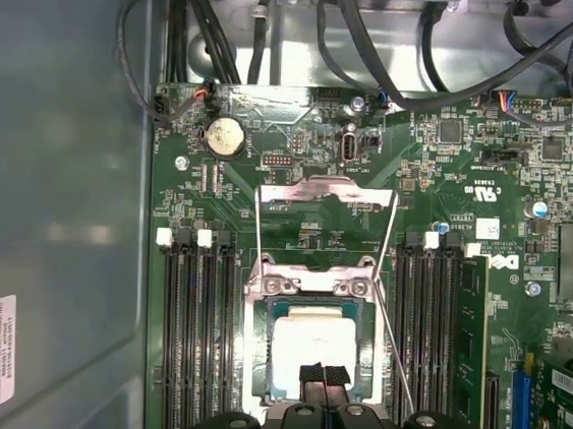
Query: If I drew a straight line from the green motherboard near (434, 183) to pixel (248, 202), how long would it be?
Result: 10.3 centimeters
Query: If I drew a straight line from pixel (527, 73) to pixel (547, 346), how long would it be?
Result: 15.8 centimeters
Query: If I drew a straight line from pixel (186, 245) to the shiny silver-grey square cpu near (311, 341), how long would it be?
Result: 8.3 centimeters
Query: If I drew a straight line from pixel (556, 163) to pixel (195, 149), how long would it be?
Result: 20.1 centimeters
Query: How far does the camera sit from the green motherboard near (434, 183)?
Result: 22.1 centimeters
